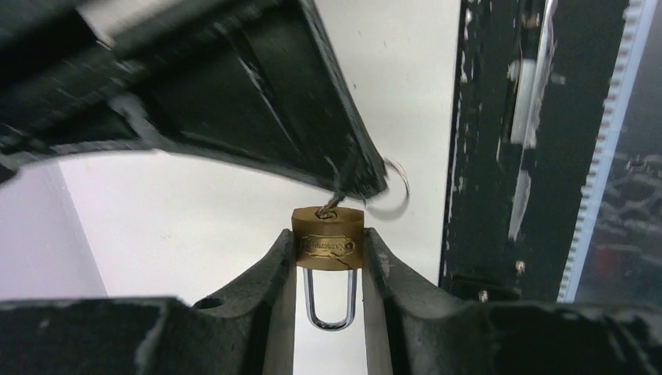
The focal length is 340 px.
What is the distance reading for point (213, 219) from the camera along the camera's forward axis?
1.684 ft

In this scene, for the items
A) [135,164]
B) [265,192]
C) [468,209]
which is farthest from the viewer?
[135,164]

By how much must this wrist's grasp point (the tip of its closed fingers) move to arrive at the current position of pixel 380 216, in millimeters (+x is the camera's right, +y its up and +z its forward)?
(54, -14, 246)

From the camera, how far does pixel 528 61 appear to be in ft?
0.918

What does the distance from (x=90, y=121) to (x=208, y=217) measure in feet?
1.463

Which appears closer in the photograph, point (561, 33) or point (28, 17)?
point (28, 17)

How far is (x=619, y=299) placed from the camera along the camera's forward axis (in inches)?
12.55

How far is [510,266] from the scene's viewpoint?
1.148 feet

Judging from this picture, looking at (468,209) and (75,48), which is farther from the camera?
(468,209)

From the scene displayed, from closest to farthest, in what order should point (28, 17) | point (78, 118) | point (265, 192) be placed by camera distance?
point (28, 17) < point (78, 118) < point (265, 192)

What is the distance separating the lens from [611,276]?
0.314 m

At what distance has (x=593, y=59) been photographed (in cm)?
26.1

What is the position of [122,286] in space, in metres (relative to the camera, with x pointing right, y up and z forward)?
(-0.449, -0.206, 0.705)

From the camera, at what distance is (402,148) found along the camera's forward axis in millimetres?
355

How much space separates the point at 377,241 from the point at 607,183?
0.908 feet

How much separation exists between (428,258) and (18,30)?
0.381 meters

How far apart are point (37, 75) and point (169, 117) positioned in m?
0.031

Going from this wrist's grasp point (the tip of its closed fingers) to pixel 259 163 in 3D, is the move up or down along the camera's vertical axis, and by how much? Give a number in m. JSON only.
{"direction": "up", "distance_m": 0.027}

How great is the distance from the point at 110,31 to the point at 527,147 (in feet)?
1.046

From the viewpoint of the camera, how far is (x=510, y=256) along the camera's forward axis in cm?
34.6

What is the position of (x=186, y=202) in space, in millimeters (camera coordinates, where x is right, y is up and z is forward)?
(-232, -22, 523)

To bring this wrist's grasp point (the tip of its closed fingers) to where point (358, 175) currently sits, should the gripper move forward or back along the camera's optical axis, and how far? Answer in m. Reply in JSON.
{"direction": "back", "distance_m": 0.025}

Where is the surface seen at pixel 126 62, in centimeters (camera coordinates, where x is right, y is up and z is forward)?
(-5.2, 3.2, 8.4)

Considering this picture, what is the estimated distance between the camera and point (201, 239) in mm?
543

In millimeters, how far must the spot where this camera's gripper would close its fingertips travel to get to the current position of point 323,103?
62

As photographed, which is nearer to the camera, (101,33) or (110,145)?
(101,33)

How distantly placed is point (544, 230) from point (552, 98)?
0.125 meters
